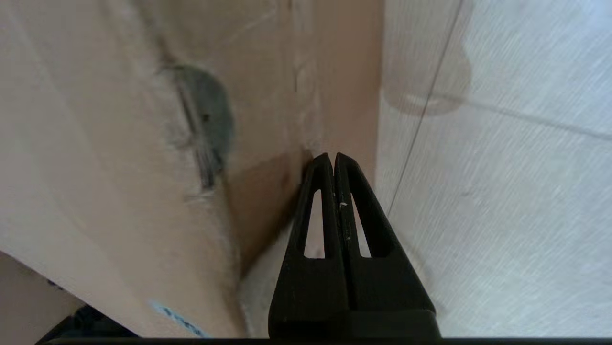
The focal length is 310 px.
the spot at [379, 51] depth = 19.5 centimeters
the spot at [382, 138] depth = 23.1 centimeters
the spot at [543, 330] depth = 26.4 centimeters
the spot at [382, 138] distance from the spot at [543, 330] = 22.3 centimeters
